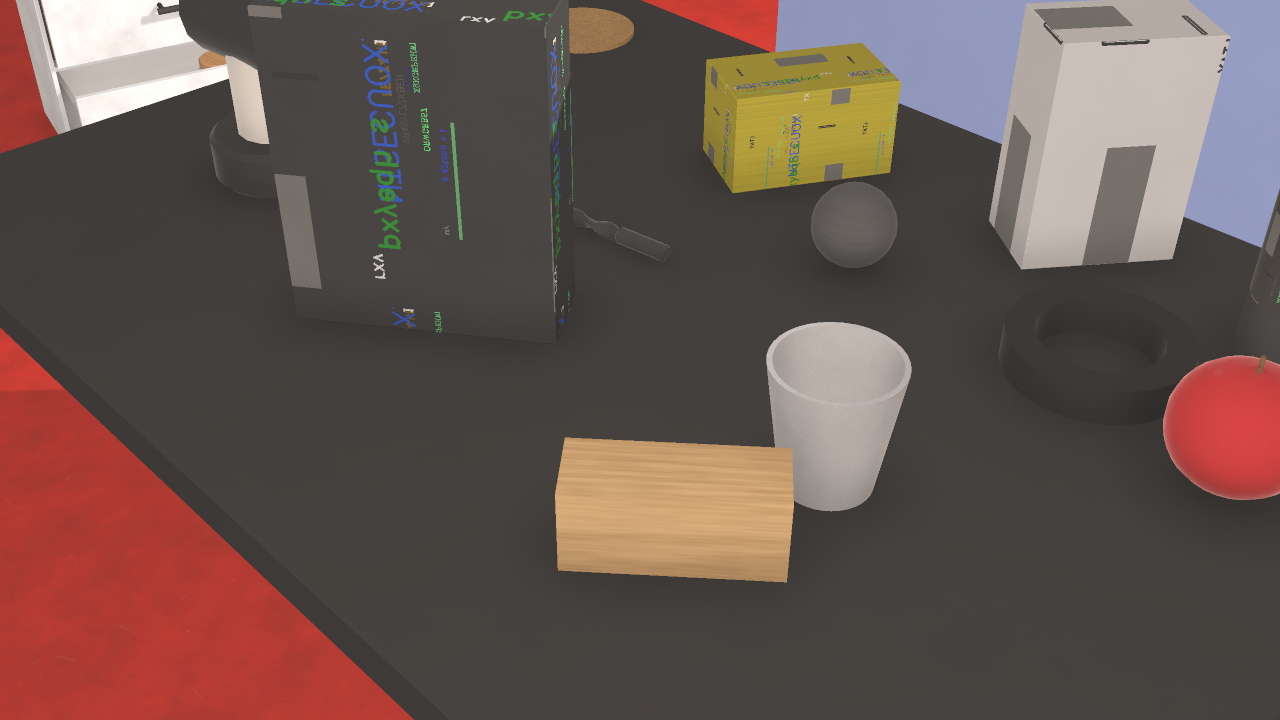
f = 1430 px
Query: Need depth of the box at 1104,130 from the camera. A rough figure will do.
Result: about 90 centimetres
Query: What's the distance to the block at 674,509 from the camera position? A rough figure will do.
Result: about 69 centimetres
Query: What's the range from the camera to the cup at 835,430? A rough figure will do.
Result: about 71 centimetres
